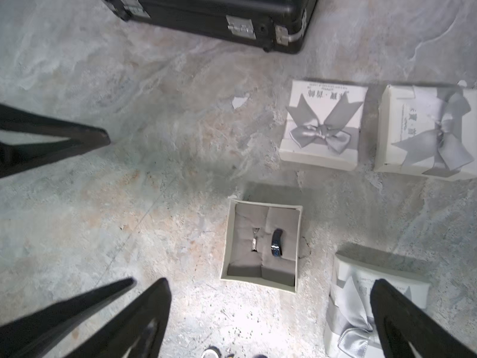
[request] Please say if the grey ribbon bow at 329,131 is on the left or right of the tool.
1. left
2. right
[reply] 2
[request] what sideways move puts the gripper in line with the box at 260,268?
[reply] left by 1.0 centimeters
[request] I need to know whether the black case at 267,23 is less than 47 centimeters from the hand's fingertips.
1. Yes
2. No
[reply] 1
